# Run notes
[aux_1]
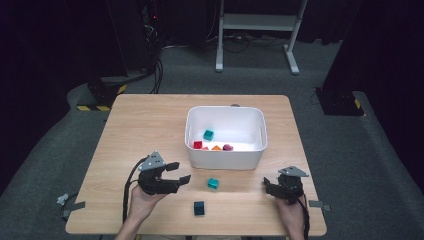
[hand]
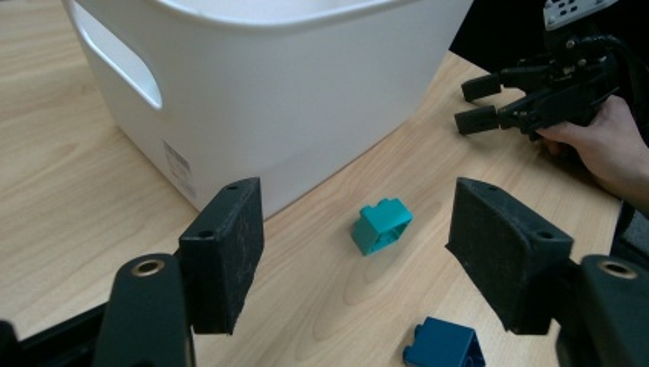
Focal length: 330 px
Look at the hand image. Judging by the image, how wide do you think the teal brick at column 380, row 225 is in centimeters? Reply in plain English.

The breadth of the teal brick at column 380, row 225 is about 4.4 cm.

